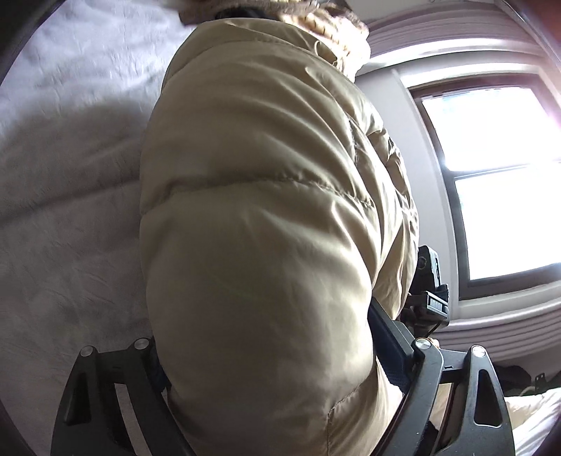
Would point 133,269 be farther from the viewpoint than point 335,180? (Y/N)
Y.
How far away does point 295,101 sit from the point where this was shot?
Estimated at 66 mm.
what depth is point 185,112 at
Maybe 64 mm.
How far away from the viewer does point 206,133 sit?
Looks like 61 mm.
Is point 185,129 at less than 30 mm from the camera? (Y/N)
N.
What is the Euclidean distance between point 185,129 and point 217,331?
It comes to 66 mm.
